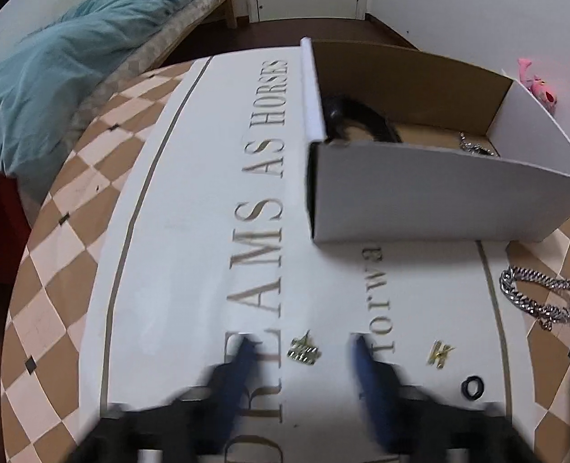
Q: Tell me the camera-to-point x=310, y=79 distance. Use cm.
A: About 11.8 centimetres
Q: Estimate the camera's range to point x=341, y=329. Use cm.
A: About 12.4 centimetres
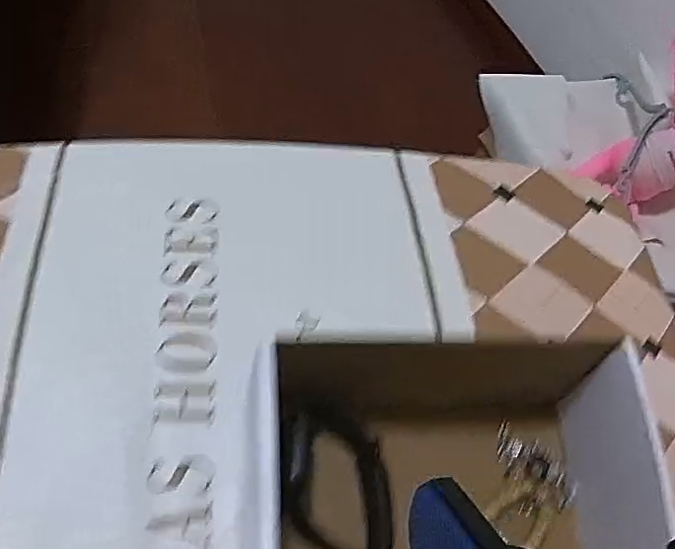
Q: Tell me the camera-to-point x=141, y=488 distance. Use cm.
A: About 24.9 centimetres
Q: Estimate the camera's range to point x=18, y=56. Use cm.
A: About 110.9 centimetres
